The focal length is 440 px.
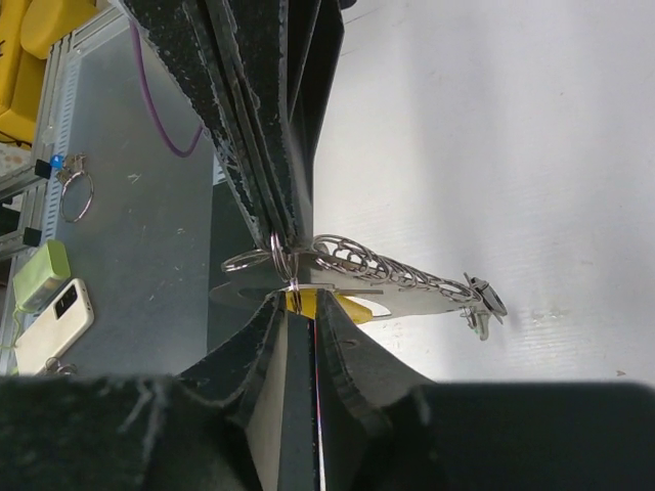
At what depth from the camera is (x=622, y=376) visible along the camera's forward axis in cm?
30.2

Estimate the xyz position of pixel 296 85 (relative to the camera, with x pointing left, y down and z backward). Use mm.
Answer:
(10, -48, -132)

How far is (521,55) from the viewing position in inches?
15.46

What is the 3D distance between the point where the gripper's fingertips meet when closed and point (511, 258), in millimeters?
256

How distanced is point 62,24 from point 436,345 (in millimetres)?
2324

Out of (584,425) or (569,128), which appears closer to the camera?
(584,425)

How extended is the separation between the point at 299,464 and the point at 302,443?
18 millimetres

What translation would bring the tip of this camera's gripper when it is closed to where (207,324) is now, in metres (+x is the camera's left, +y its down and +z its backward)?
(0.125, 0.069, -0.335)

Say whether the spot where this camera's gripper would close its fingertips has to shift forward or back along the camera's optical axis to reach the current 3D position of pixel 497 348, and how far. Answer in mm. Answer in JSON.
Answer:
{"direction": "forward", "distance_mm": 193}

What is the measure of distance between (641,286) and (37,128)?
93.7 cm

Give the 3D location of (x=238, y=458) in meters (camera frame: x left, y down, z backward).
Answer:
(0.011, 0.026, -0.053)

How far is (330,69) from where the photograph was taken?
0.147 metres

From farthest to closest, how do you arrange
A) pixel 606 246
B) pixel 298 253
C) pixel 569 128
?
pixel 569 128 → pixel 606 246 → pixel 298 253

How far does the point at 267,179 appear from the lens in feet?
0.389

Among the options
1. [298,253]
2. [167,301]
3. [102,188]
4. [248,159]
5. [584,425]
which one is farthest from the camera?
[102,188]

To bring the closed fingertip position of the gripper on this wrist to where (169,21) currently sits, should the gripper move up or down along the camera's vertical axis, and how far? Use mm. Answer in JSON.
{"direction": "up", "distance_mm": 70}

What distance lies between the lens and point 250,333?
10.1 centimetres

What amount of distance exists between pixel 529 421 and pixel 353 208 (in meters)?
0.405

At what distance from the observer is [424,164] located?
41.0cm

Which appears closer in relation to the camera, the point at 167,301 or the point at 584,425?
the point at 584,425

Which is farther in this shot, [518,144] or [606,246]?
[518,144]

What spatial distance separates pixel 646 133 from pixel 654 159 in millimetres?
21

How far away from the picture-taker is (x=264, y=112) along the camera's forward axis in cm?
10.8

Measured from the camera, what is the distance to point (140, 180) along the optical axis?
0.608m

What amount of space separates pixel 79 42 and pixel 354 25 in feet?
1.979

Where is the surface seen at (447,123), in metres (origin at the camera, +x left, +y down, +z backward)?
(-0.109, -0.112, -0.409)

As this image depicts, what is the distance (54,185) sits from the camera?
0.717m
